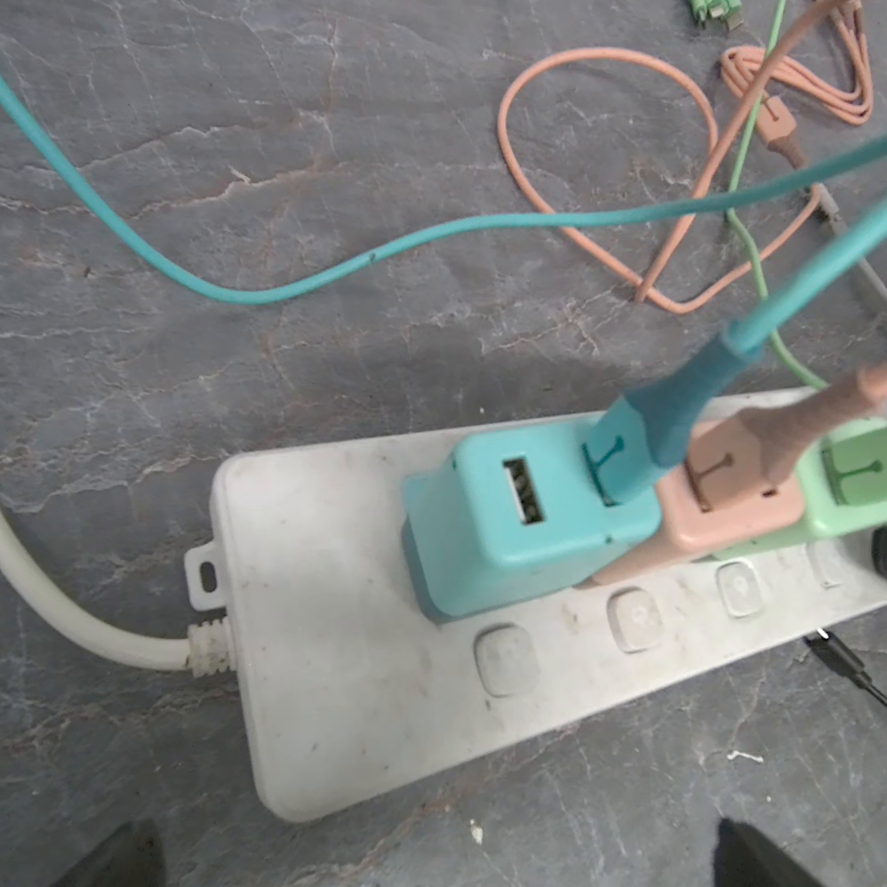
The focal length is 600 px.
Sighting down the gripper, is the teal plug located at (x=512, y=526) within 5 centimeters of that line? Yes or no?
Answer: Yes
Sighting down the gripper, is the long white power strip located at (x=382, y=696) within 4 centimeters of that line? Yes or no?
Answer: Yes
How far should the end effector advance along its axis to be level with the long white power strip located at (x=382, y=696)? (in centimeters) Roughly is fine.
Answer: 4 centimeters
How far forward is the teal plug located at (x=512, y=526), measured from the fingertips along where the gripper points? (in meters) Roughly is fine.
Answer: 0.03 meters
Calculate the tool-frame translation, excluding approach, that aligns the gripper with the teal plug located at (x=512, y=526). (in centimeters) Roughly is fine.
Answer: 1 centimeter right / 4 centimeters up
